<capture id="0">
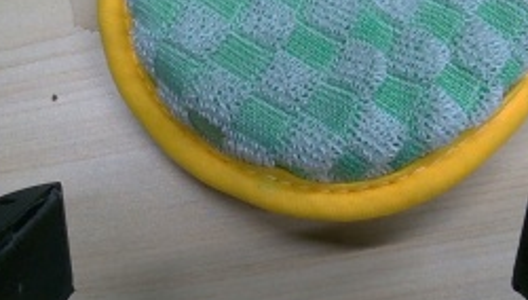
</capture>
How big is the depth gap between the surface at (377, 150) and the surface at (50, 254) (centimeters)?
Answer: ~2.3 centimeters
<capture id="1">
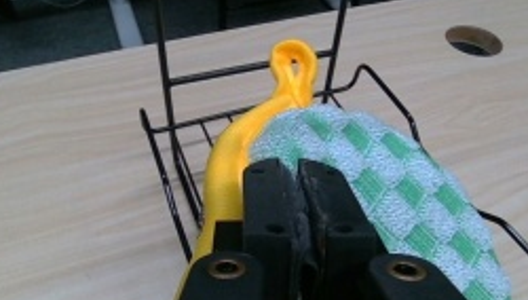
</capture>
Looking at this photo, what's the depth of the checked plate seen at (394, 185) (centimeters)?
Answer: ~13.9 centimeters
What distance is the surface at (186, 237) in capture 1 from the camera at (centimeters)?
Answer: ~26.2 centimeters
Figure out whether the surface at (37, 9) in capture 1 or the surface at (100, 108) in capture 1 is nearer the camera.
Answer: The surface at (100, 108) in capture 1
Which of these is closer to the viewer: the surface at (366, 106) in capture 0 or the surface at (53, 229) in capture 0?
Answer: The surface at (53, 229) in capture 0
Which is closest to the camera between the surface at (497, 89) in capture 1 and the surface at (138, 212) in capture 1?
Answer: The surface at (138, 212) in capture 1
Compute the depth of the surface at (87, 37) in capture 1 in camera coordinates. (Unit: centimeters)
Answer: ~155.7 centimeters
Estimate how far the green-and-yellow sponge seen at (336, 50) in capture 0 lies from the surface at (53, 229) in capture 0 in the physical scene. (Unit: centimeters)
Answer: ~7.1 centimeters
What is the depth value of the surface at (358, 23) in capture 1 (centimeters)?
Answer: ~43.7 centimeters
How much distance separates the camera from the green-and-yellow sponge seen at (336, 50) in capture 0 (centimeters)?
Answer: ~10.7 centimeters
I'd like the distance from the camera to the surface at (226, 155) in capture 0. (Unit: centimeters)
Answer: ~11.2 centimeters
